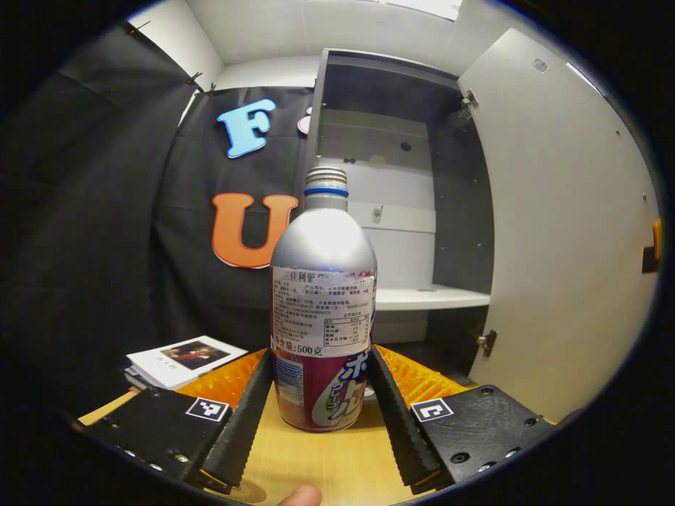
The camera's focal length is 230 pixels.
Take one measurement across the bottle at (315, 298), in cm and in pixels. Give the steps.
Real size: about 5.2 cm
Opposite edges: (272, 298), (375, 300)
Apparent size = sqrt((375 - 272)^2 + (300 - 298)^2) = 103 px
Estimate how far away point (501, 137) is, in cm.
29.6
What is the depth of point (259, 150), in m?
0.809
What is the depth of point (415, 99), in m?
0.487
